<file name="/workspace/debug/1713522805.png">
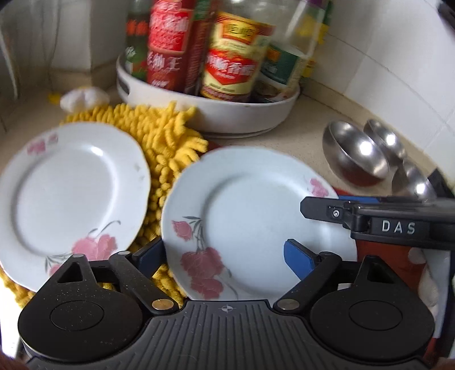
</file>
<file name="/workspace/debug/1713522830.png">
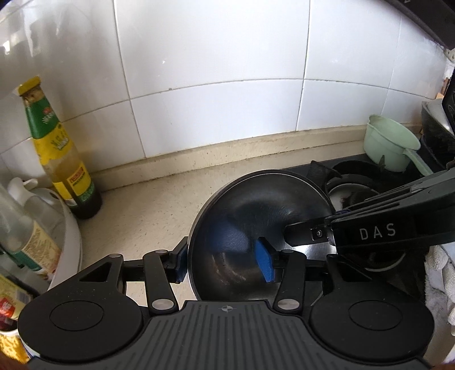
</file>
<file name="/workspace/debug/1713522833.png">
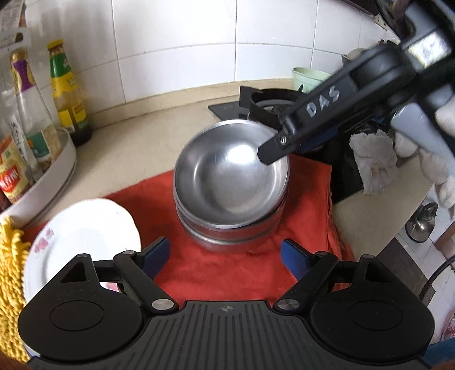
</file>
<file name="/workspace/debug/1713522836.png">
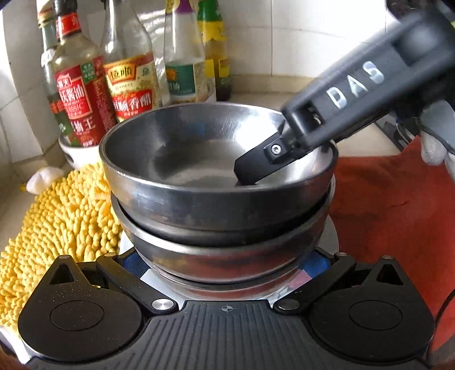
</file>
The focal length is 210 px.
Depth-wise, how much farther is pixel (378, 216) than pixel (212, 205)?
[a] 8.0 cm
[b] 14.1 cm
b

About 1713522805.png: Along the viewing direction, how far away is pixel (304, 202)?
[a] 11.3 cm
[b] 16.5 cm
b

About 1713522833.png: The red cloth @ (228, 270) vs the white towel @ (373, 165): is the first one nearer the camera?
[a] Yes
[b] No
a

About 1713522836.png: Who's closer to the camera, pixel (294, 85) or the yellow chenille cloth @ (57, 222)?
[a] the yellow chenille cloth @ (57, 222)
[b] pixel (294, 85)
a

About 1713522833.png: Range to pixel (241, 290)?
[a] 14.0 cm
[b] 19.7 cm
b

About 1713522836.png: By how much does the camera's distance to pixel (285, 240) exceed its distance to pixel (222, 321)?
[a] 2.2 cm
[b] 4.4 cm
a

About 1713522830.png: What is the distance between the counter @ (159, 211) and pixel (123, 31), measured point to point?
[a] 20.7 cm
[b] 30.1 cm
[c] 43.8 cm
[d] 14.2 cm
b

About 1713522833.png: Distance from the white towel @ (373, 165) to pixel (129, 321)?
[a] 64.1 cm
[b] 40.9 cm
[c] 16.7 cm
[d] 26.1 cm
b

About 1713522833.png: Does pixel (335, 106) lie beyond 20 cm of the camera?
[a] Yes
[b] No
b

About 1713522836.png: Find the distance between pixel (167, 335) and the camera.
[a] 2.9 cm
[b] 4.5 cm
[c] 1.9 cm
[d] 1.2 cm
b

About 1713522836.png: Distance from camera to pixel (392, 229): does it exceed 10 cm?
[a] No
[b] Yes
b

